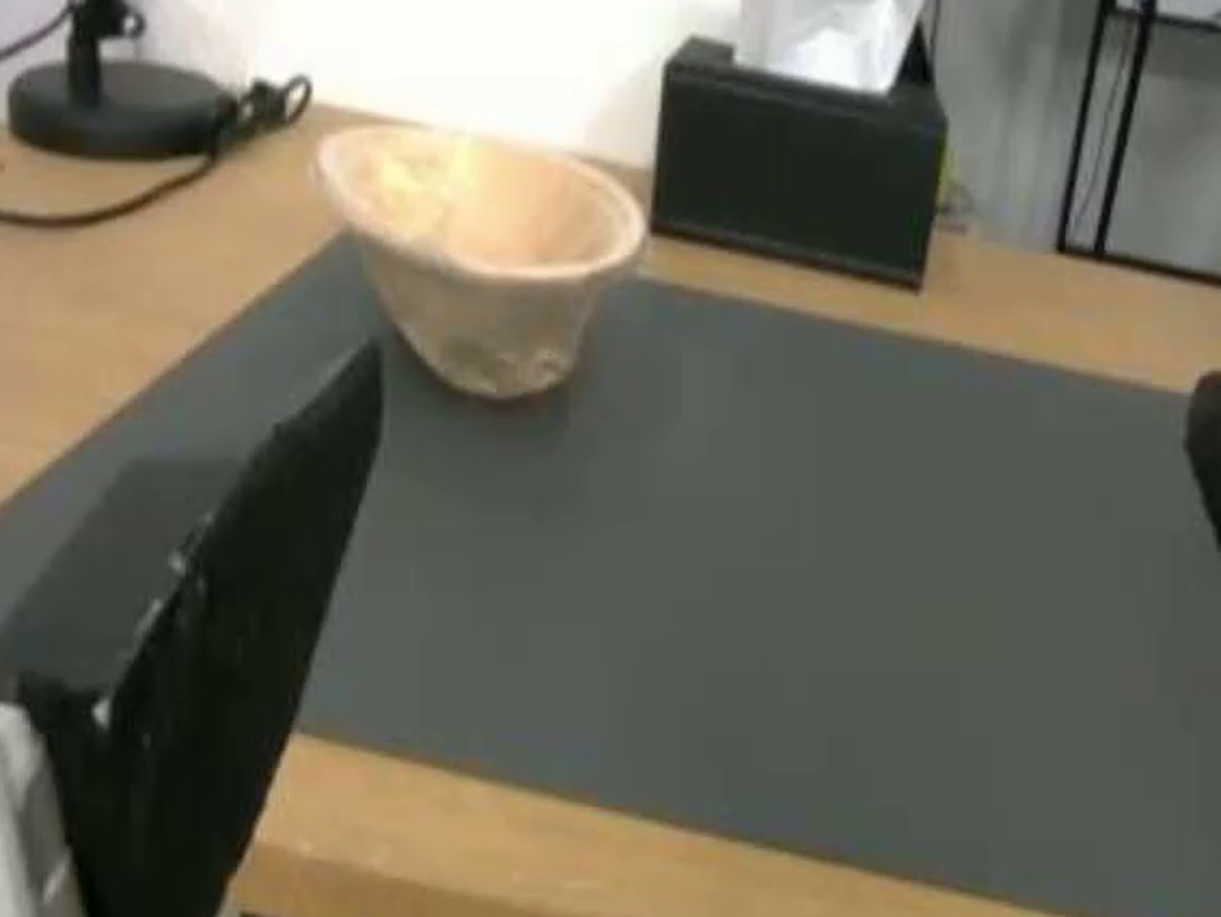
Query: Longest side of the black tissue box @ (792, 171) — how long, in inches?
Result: 7.8
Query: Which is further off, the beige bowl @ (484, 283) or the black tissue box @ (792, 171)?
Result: black tissue box
